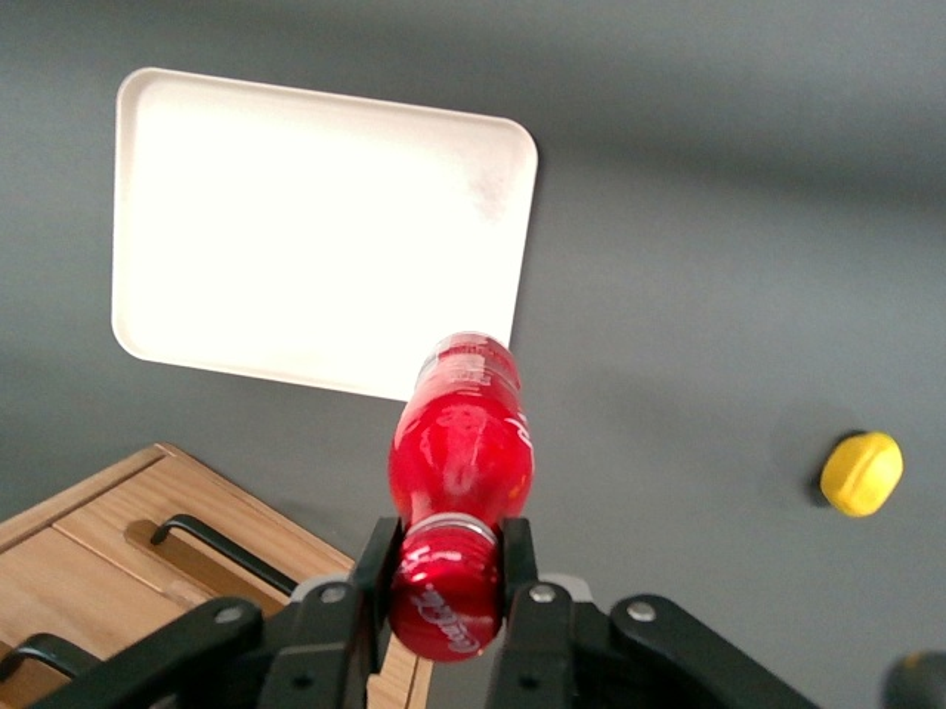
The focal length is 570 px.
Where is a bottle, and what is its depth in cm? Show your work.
Location: (461, 464)
Opposite edges: (392, 497), (526, 497)
Span in the image = 526 - 392 = 134 px
Actual span ≈ 4.3 cm
Distance = focal length * actual span / span in the image = 570 * 4.3 / 134 = 18.3 cm
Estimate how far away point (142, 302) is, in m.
0.55
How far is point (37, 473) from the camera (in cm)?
58.8
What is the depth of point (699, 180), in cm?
51.1
